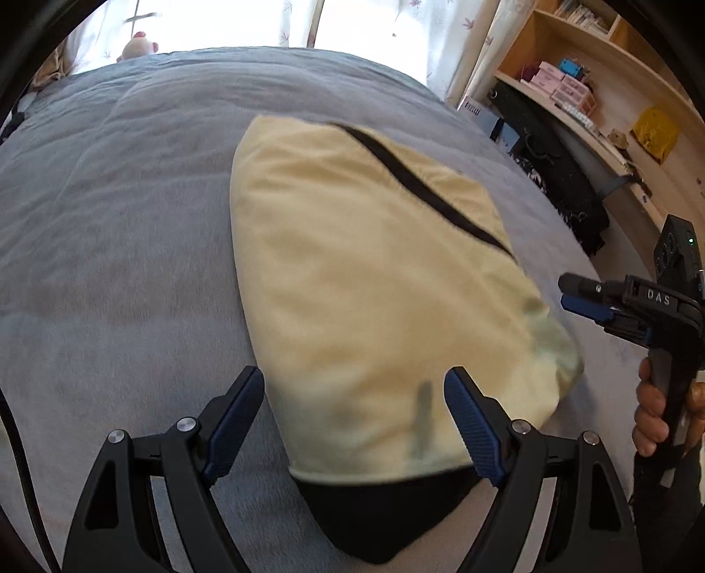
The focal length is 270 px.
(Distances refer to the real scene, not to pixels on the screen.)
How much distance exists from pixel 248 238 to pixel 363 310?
81 millimetres

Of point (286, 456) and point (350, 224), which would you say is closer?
point (286, 456)

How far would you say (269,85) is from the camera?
1.196ft

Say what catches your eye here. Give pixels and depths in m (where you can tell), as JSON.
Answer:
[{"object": "dark bag", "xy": [560, 176], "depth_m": 0.704}, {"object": "small plush toy", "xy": [136, 44]}, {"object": "grey bedspread", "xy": [110, 246]}]

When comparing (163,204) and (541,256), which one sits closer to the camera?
(163,204)

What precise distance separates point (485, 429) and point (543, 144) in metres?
1.126

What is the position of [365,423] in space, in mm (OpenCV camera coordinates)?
(6, 52, 108)

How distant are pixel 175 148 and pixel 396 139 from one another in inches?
13.04

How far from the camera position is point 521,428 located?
2.60 inches

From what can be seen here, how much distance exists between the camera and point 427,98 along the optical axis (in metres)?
0.663

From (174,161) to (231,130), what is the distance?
0.091 meters

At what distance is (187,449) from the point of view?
0.058 meters

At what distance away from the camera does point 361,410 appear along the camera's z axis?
0.110m

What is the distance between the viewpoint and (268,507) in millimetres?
110

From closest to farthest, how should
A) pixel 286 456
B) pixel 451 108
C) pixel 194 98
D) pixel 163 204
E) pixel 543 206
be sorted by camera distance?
1. pixel 286 456
2. pixel 163 204
3. pixel 194 98
4. pixel 543 206
5. pixel 451 108

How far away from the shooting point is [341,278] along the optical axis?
5.48 inches

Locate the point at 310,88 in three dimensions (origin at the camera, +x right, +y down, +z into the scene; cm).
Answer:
(-7.8, -40.8, 40.3)

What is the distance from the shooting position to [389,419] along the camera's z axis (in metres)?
0.111
